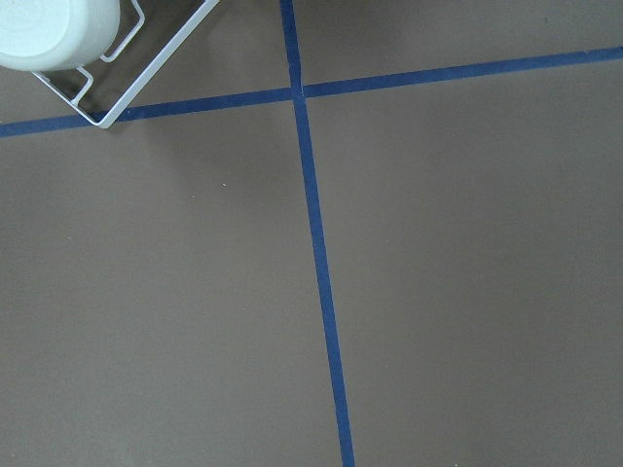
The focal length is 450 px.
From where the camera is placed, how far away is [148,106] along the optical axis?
13.71 inches

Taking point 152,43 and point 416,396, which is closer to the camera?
point 152,43

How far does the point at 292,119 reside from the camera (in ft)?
1.16

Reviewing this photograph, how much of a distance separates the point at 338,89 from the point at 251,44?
0.07 m

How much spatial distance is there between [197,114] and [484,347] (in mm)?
296

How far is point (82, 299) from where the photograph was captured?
354mm

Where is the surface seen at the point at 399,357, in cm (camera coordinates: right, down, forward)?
(7.1, 9.9, 36.7)

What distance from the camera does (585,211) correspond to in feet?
1.21

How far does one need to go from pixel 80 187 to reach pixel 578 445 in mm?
457

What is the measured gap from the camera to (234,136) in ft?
1.16

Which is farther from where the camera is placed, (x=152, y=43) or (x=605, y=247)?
(x=605, y=247)

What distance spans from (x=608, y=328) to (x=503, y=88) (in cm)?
21.6

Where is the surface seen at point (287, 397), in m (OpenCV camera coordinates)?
(-0.020, 0.130, 0.365)

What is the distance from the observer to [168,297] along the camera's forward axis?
35.7 cm

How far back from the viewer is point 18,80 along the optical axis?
343 mm

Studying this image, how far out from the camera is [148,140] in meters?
0.35

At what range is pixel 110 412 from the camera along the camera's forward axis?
359mm

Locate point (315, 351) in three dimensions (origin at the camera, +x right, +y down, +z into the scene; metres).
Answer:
(0.003, 0.093, 0.364)

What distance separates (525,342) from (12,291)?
1.349 ft

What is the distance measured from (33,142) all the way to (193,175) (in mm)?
124
